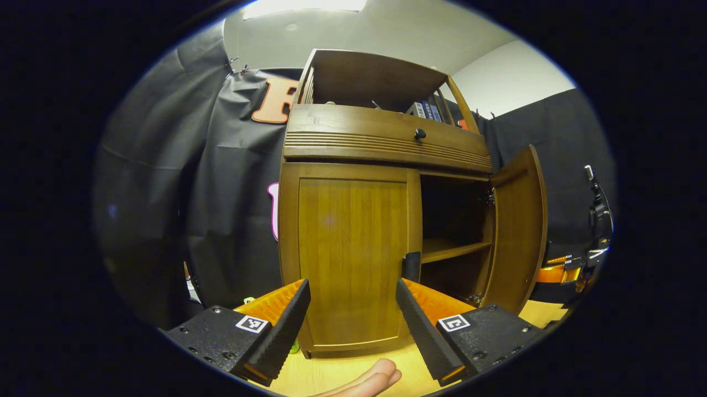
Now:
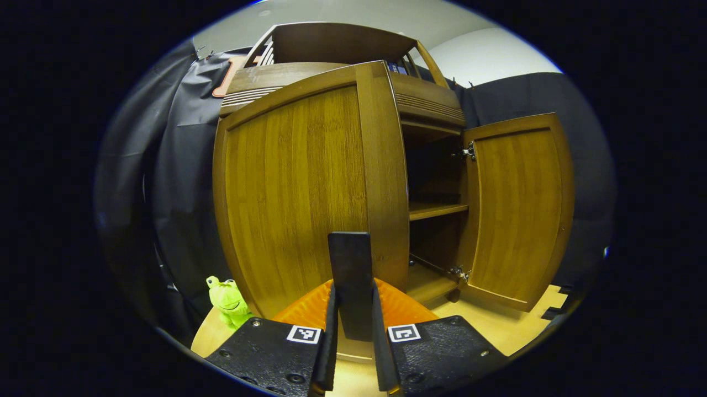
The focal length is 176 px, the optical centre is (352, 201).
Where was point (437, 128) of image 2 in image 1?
[468, 177]
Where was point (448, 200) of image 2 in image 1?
[472, 240]
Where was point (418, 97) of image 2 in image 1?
[455, 149]
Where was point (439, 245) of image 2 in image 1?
[461, 277]
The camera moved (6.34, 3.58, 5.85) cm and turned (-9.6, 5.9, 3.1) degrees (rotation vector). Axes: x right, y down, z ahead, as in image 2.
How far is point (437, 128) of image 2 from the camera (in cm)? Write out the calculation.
In image 1: (468, 177)
Lens distortion: too large to triangulate
Depth ≈ 32.9 cm
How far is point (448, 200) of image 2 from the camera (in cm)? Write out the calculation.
In image 1: (472, 240)
Lens distortion: too large to triangulate
Depth ≈ 44.3 cm
